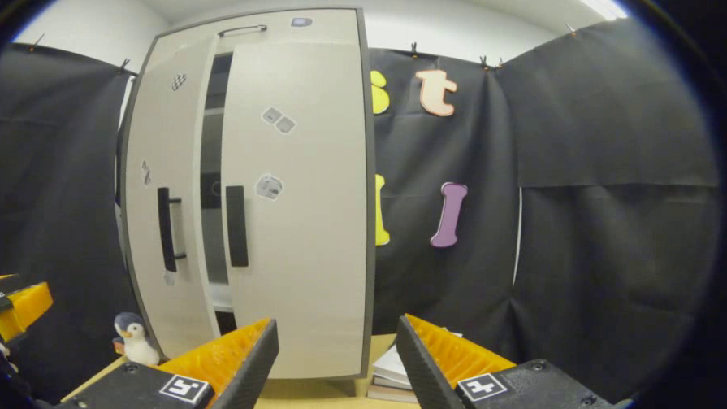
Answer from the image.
Please report the distance between the lens and the surface at (426, 184). Report lengths in inches. Just the number.
Answer: 41.6
Distance from the surface at (451, 390) to the surface at (388, 193)? Report lengths in inches. Just the number.
Answer: 38.8
Tell me the distance from the viewpoint to the surface at (483, 280). Report lengths in inches. Just the number.
Answer: 42.5
Is the surface at (388, 193) further back in the scene than the surface at (451, 390)?
Answer: yes
